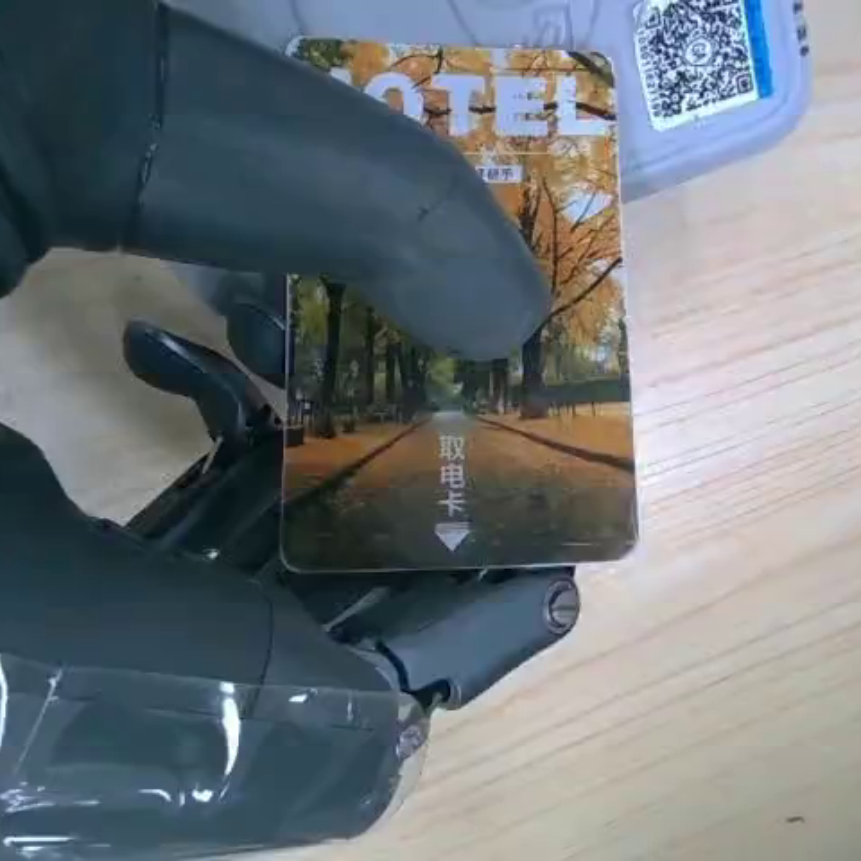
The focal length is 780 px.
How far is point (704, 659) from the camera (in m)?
0.235
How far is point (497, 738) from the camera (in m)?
0.227
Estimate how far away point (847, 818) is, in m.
0.278
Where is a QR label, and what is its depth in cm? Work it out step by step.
Location: (695, 45)
Opposite edges: (639, 65), (758, 63)
Apparent span = √((758 - 639)² + (65 - 63)²) = 119 px
True span ≈ 2.3 cm
Depth = focal length × true span / apparent span = 780 × 2.3 / 119 = 15.1 cm
